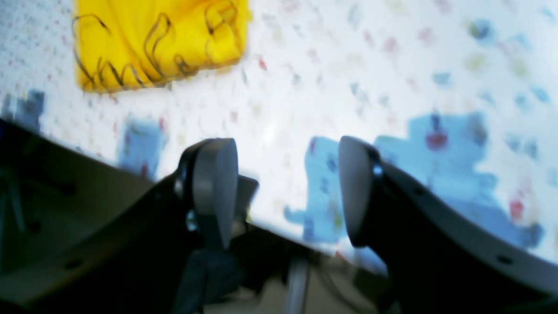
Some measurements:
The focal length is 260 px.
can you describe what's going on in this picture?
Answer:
a wrist or hand-held camera looks down at a pale surface covered in blurry colored patches, with two dark gripper fingers reaching in from the bottom. a yellow piece of fabric-like material lies near the top left. past the edge at the lower left it's mostly dark, with some unclear shapes.
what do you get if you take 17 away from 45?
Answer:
45 minus 17 is 28.
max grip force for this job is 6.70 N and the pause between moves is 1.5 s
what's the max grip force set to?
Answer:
6.70 N
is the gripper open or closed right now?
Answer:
it's open
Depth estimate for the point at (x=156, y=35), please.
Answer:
Close to 24.2 cm.
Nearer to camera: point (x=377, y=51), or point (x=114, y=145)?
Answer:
Point (x=377, y=51) is in front.
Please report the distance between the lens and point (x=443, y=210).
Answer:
I'd estimate 6.6 cm.
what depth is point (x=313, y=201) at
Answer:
Looks like 20.5 cm.
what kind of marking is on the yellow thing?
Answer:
it has dark, curvy lines running across it.
